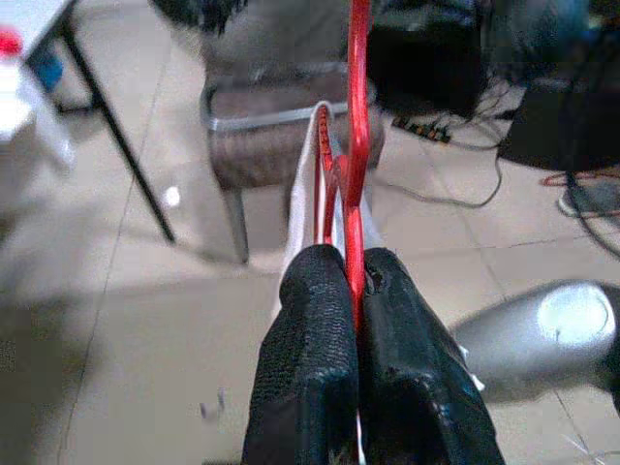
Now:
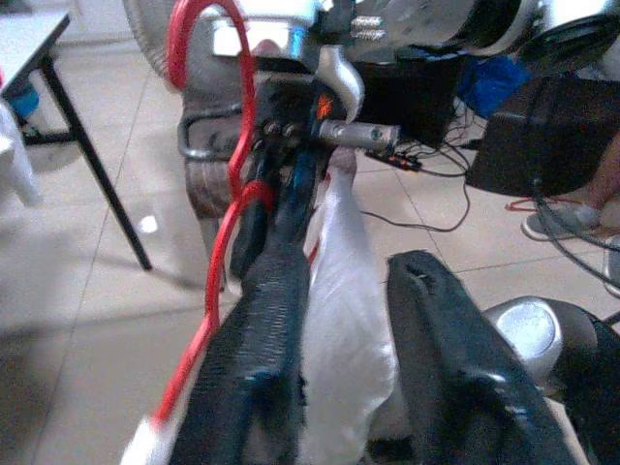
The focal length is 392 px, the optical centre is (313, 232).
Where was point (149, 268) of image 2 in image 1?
[173, 240]
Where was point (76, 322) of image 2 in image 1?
[104, 292]
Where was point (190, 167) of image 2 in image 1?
[213, 137]
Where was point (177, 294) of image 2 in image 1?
[201, 267]
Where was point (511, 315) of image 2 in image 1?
[559, 298]
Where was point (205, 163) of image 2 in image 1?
[229, 133]
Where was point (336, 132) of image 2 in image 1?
moved
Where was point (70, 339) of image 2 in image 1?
[98, 308]
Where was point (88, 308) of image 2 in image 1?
[115, 278]
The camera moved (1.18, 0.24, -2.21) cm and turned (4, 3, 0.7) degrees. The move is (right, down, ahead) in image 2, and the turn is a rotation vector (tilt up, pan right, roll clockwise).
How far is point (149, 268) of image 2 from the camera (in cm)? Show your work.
Match in image 1: (173, 240)
Lens distortion: small
With the camera's turn undone = (173, 240) rotated by (-4, -3, -0.7) degrees = (149, 270)
Parallax in y = 270 - 268 = 2 px, too small to triangulate
Depth by eye ~ 117.2 cm
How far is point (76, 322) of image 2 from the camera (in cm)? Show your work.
Match in image 1: (104, 292)
Lens distortion: small
With the camera's turn undone = (104, 292) rotated by (-4, -3, -0.7) degrees = (75, 325)
Parallax in y = 325 - 322 = 3 px, too small to triangulate
Depth by eye ~ 104.9 cm
